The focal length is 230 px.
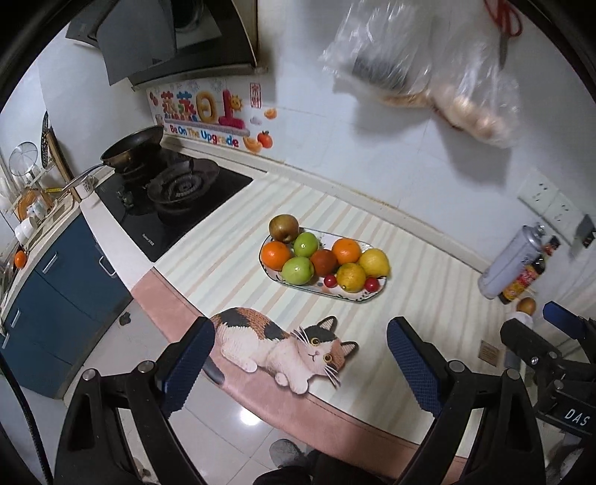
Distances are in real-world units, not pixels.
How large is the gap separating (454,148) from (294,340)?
520 millimetres

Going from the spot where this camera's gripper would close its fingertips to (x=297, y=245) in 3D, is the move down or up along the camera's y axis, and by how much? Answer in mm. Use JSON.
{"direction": "up", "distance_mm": 53}

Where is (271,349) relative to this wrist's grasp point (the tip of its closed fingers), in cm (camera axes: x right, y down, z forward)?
(-5.2, 14.1, 26.5)

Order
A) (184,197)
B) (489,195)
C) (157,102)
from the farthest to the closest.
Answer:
(157,102)
(184,197)
(489,195)

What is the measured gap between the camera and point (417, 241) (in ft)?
1.88

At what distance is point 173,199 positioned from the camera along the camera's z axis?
0.60m

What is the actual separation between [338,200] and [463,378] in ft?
2.08

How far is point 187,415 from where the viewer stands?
85.9cm

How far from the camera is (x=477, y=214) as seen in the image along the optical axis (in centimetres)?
43.2

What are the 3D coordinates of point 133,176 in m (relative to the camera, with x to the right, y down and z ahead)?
(-0.677, -0.313, 0.712)

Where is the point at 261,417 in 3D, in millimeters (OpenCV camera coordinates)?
(-67, 284, 320)

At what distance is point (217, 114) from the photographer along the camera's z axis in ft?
2.20

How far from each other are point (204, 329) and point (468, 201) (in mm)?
581

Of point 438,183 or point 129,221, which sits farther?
point 129,221

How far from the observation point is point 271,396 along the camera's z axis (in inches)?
13.44

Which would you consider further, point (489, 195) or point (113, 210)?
point (113, 210)

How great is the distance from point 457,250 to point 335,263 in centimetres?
36.6

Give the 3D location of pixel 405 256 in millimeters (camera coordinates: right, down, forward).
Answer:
(267, 8, 537)

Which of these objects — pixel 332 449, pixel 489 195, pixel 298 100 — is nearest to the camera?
pixel 332 449

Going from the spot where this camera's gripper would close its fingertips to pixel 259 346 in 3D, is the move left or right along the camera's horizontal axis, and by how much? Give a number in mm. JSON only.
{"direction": "left", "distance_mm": 75}

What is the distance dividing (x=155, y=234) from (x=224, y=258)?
0.24 m

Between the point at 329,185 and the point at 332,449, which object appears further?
the point at 329,185

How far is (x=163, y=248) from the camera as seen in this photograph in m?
0.52

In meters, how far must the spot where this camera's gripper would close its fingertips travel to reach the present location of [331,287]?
0.34

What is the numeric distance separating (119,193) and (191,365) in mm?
868

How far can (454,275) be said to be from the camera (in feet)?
1.66

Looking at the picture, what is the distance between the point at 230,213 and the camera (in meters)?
0.61
